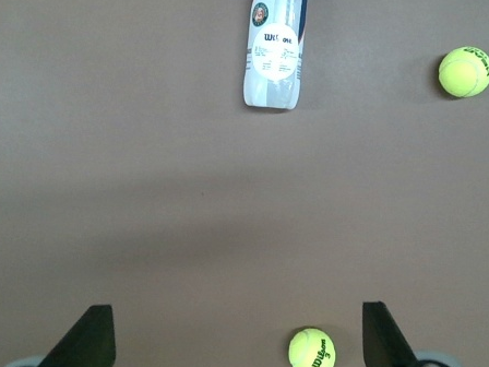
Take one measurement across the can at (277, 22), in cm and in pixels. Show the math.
True size ≈ 7.1 cm
Edge pixels: (250, 20), (304, 24)
Size in pixels = √((304 - 250)² + (24 - 20)²) = 54 px
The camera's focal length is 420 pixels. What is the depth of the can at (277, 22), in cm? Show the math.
Distance = focal length × true size / size in pixels = 420 × 7.1 / 54 = 55.2 cm
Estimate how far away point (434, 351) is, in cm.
64.3
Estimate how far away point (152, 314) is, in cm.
64.6
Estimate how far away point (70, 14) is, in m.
0.602
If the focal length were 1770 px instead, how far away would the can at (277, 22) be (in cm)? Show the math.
Distance = focal length × true size / size in pixels = 1770 × 7.1 / 54 = 232.7 cm
